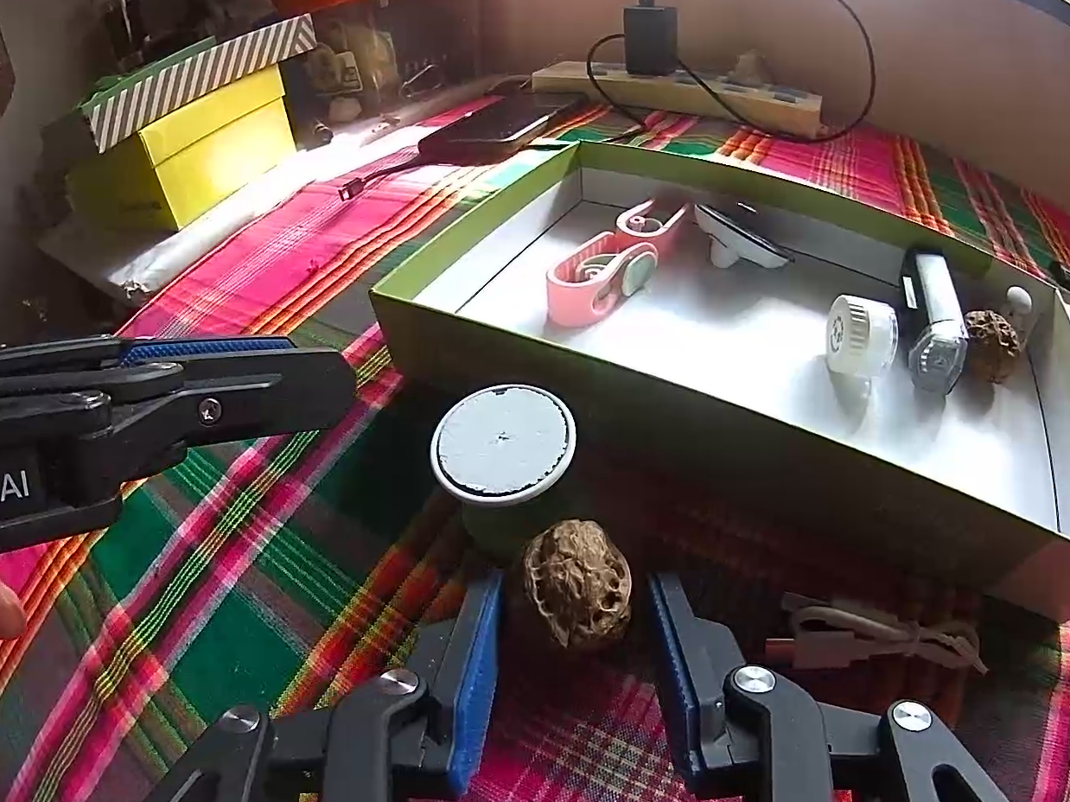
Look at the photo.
With an aperture of 2cm, is the gripper too narrow for the white lid? Answer in JSON. -> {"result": true}
the spot where the white lid at (504, 442) is: what camera-relative move (left/right, up/down, forward/back) gets the wrinkled brown walnut at (573, 559) there? Answer in cm. Positive means right and down and forward. Answer in JSON. -> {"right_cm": -1.5, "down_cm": -2.4, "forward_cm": 1.3}
Does the wrinkled brown walnut come in narrower than 1cm? Answer in JSON. -> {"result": false}
